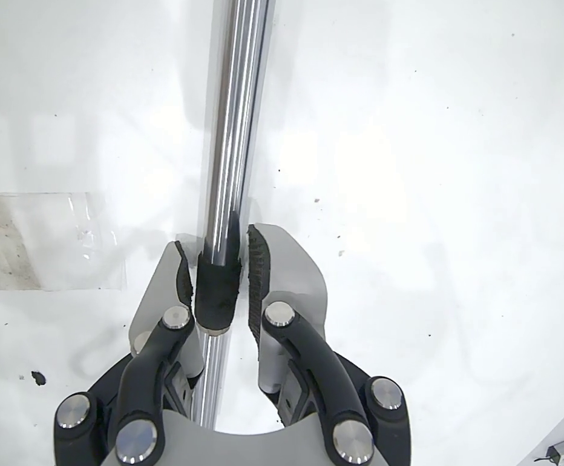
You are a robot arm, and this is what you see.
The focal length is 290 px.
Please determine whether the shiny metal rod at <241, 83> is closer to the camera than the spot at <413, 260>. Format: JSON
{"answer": true}
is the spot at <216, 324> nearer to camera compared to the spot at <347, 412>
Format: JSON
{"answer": false}
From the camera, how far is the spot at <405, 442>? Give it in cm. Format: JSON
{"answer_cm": 6.3}
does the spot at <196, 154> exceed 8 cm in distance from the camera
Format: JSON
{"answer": true}
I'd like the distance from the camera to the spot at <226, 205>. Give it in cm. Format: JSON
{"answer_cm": 10.9}
